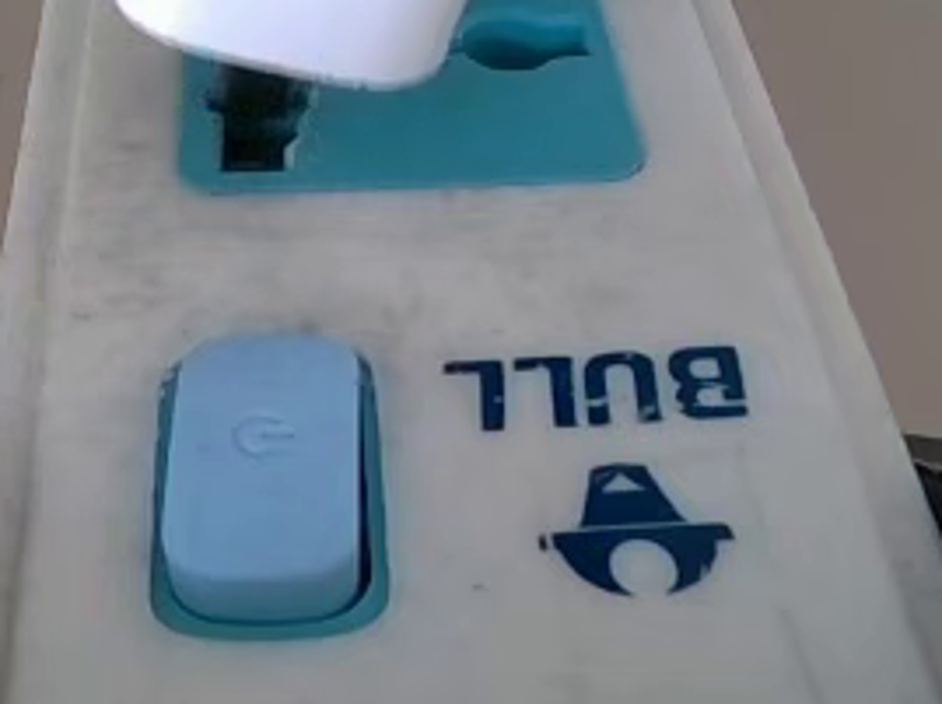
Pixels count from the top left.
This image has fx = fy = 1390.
the blue switch near 264,502 width, estimated (millimetres): 11
the blue switch near 264,502 distance from lens (millimetres): 76
